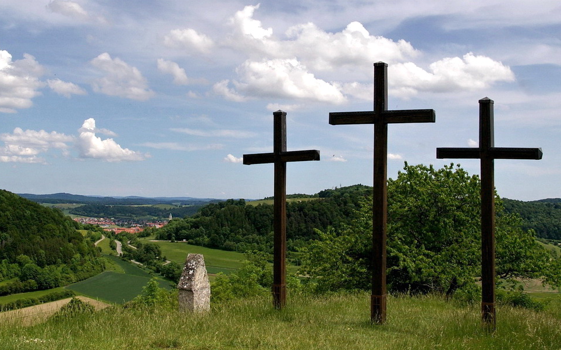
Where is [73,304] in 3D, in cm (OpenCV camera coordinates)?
(-413, 259, 944)

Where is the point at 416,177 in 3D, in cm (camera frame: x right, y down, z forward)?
(629, 10, 2171)

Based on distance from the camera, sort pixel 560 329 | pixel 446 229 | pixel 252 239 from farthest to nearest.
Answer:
pixel 252 239, pixel 446 229, pixel 560 329

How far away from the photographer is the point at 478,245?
18.9 m

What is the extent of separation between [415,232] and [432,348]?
1365 cm

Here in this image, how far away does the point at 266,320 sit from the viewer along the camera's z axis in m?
8.95

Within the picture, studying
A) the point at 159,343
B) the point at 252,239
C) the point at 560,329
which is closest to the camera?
the point at 159,343

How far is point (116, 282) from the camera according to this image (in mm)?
78858

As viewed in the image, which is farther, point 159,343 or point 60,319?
point 60,319

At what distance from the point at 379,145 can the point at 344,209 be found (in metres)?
44.0

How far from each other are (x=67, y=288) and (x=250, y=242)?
31.3m

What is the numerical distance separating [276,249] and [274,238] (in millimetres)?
344

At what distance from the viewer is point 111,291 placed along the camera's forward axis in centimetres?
7191

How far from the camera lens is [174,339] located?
686 centimetres

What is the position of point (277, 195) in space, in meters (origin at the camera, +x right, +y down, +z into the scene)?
(-0.06, 0.46, 10.71)

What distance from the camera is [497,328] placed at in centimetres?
884

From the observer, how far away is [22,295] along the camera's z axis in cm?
6673

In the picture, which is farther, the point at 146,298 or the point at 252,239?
the point at 252,239

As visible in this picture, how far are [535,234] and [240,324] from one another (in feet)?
60.3

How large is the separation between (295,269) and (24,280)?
144 ft

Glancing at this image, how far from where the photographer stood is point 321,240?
27.1 metres

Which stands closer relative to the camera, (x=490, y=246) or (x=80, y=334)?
(x=80, y=334)

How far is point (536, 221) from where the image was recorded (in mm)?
53688
